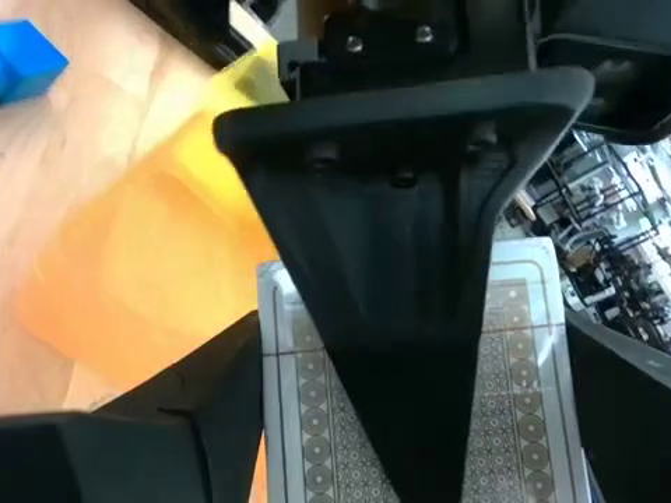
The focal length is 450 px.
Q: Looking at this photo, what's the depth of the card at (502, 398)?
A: About 8.2 cm.
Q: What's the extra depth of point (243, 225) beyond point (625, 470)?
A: Around 31.2 cm, I think.
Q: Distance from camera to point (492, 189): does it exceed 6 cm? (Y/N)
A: Y
